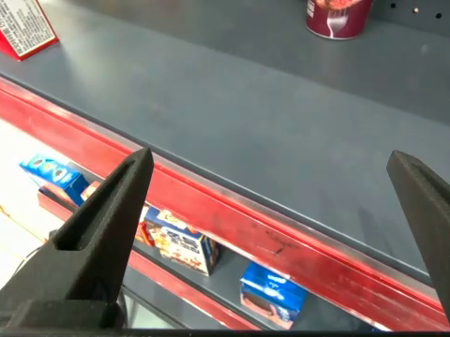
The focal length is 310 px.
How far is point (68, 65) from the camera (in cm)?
29.1
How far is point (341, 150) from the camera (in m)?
0.221
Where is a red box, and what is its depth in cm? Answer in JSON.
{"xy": [7, 23], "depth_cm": 27.9}
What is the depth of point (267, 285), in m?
0.433
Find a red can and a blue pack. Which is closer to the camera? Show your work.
Red can: at (337, 17), depth ≈ 31.3 cm
Blue pack: at (272, 295), depth ≈ 42.6 cm
Comparison: 31.3 < 42.6
Closer: red can
